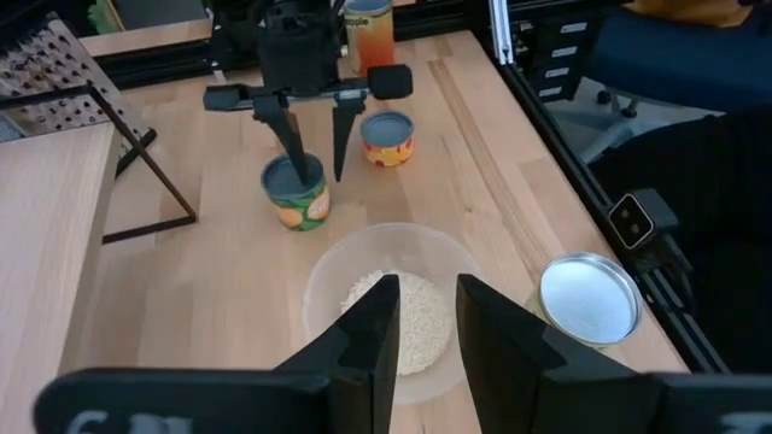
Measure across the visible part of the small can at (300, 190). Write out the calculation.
Real size ≈ 5.8 cm
Edges: (269, 198), (326, 185)
Size in the image = √((326 − 269)² + (198 − 185)²) = 58 px
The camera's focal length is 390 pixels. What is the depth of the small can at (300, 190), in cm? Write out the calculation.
Depth = focal length × real size ÷ size in the image = 390 × 5.8 ÷ 58 = 39.0 cm
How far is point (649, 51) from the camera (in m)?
1.050
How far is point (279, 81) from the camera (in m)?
0.326
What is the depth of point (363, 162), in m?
0.480
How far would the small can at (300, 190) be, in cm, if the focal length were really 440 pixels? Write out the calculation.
Depth = focal length × real size ÷ size in the image = 440 × 5.8 ÷ 58 = 44.0 cm
